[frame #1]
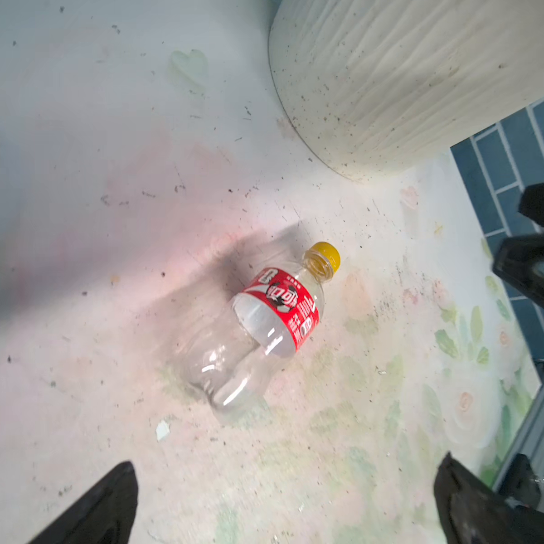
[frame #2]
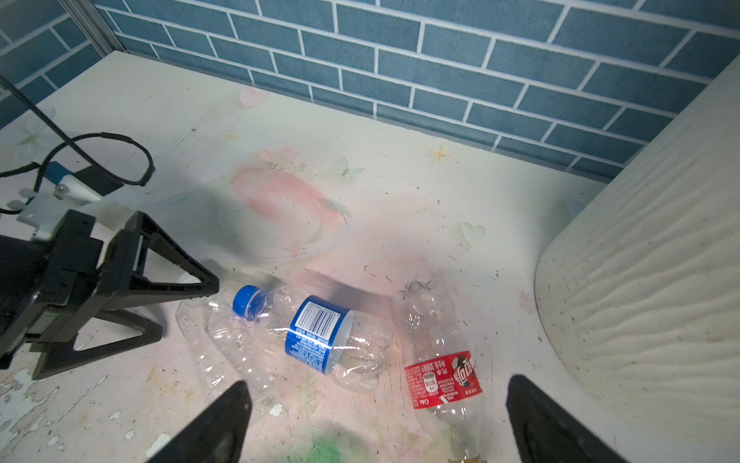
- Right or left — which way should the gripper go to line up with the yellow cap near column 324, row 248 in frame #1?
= right
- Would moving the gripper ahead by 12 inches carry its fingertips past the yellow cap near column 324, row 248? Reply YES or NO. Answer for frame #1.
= YES
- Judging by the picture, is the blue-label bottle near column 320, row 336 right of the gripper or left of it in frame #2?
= left
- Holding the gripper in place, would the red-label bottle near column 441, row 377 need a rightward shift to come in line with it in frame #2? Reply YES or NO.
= NO
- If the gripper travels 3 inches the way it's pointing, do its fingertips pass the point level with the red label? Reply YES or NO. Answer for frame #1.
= NO
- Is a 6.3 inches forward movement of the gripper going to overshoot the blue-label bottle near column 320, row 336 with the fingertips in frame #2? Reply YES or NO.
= YES
